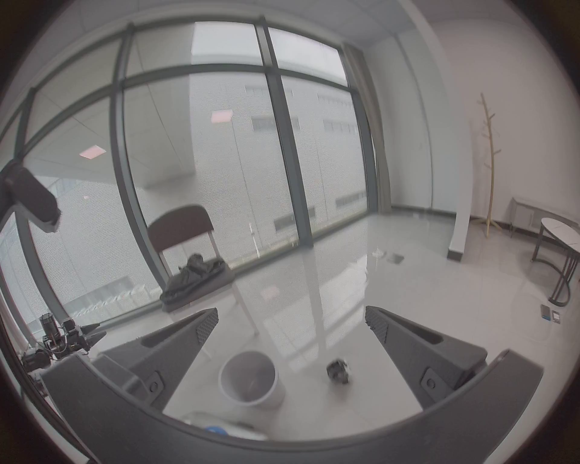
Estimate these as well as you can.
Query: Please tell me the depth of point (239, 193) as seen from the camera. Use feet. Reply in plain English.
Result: Roughly 4.6ft from the viewpoint.
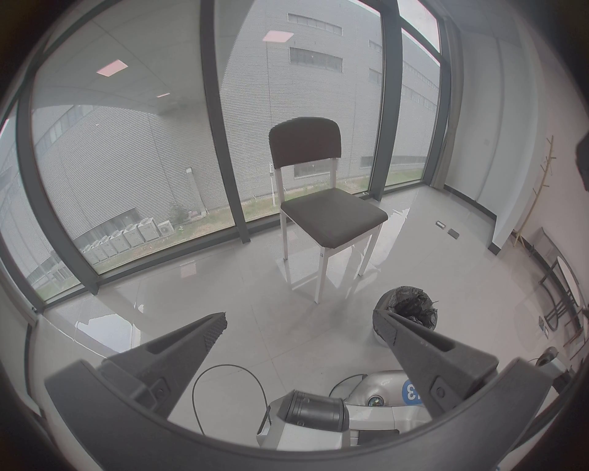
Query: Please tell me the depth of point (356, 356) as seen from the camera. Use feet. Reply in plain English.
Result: Roughly 1.9ft from the viewpoint.
